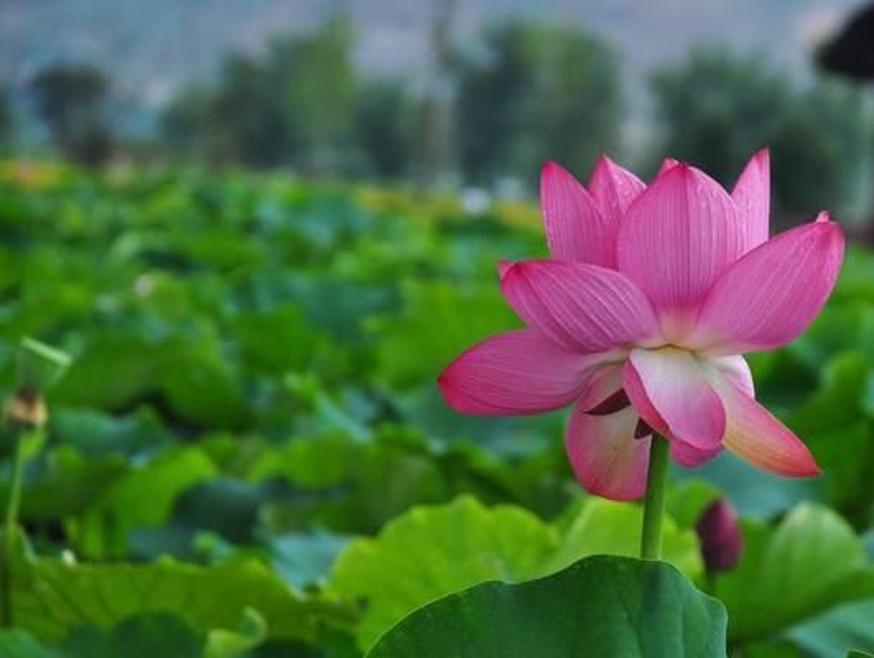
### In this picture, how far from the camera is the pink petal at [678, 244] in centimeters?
109.1 centimetres

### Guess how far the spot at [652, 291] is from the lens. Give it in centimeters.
109.4 centimetres

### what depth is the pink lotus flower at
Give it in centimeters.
108.6 centimetres

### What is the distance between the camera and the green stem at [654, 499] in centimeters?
107.3 centimetres

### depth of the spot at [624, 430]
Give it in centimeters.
111.5 centimetres

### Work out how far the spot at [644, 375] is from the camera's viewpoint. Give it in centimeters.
106.7 centimetres

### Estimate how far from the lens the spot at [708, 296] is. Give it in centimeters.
108.1 centimetres

